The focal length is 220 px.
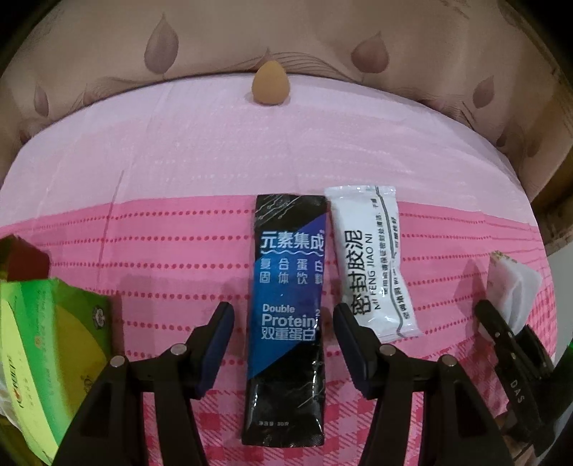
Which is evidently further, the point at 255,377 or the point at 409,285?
the point at 409,285

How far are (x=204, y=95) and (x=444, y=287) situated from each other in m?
0.322

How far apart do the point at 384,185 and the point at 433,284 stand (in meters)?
0.097

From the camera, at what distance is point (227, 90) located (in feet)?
0.696

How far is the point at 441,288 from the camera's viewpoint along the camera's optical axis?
14.7cm

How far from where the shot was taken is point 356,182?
0.575ft

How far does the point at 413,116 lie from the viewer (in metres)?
0.238

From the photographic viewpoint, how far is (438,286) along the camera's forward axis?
14.8 centimetres

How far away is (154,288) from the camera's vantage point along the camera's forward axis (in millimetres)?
126

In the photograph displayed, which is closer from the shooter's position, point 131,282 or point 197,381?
point 197,381

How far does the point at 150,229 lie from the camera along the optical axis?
14.0 cm

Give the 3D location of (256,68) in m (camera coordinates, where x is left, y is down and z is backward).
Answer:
(0.036, -0.239, -0.222)

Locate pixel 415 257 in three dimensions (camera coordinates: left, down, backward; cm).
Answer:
(-10.8, 0.9, -15.5)

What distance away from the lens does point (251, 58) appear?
0.680 ft

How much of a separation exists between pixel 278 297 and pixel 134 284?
9.9 cm

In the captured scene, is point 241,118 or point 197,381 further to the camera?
point 241,118

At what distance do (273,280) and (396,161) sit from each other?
17.8 cm
